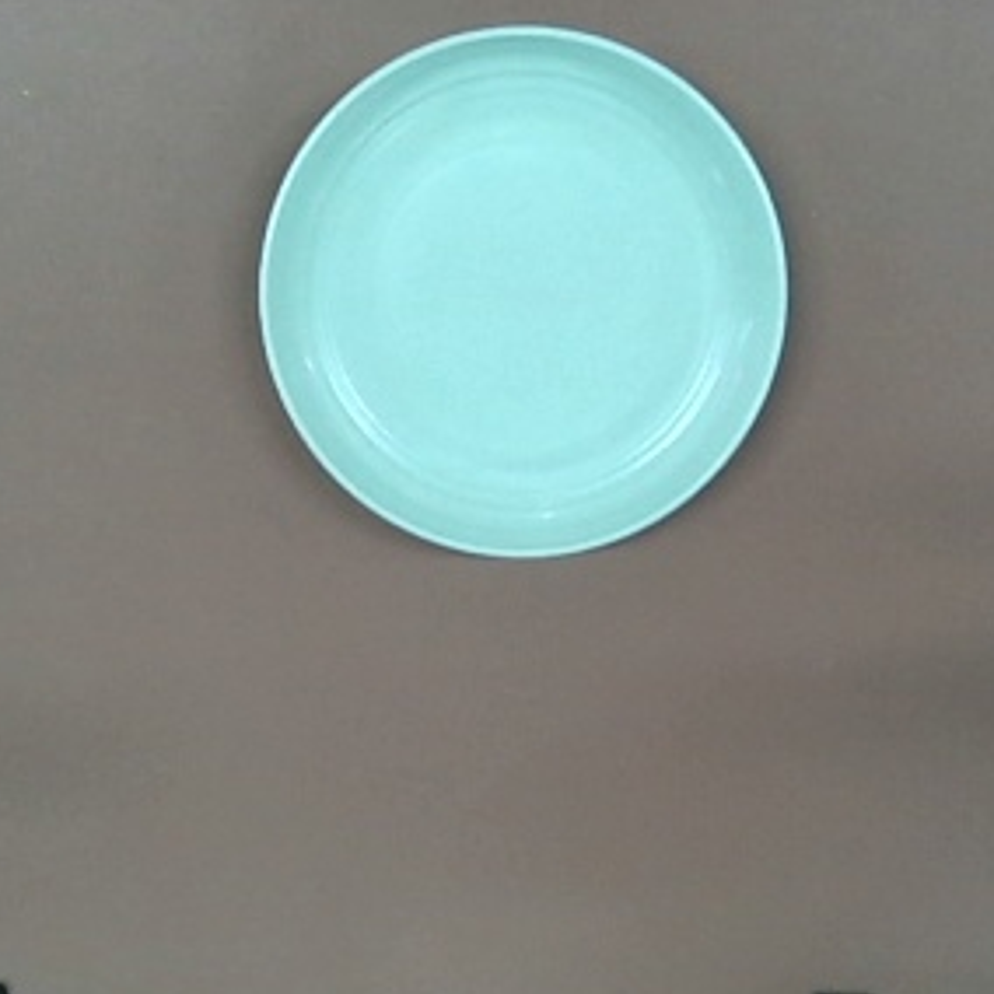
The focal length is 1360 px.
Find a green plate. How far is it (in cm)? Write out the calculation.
Pixel: (523, 246)
Edges: (260, 292), (785, 292)
Size in the image = 785 − 260 = 525 px
Physical size ≈ 19.9 cm
Depth = focal length × physical size ÷ size in the image = 1360 × 19.9 ÷ 525 = 51.6 cm
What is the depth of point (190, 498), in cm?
55.9
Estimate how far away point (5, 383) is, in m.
0.547
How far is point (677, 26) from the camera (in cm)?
50.9
